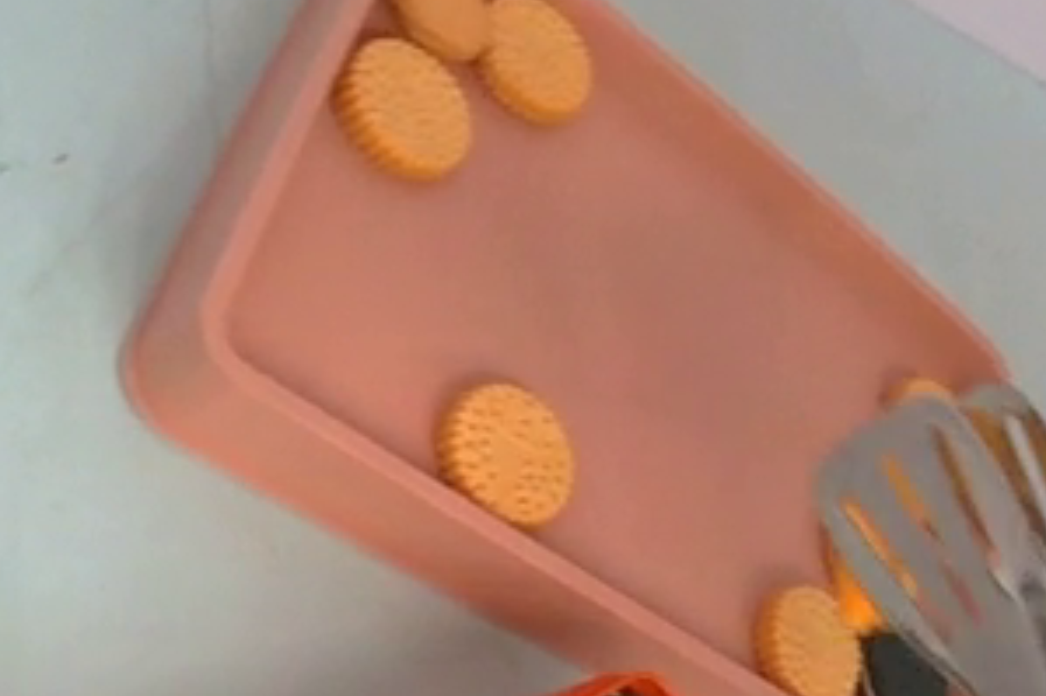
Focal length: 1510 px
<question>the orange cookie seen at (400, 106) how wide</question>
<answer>5 cm</answer>
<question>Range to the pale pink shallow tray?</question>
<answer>56 cm</answer>
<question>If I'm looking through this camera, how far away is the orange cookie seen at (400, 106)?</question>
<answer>49 cm</answer>
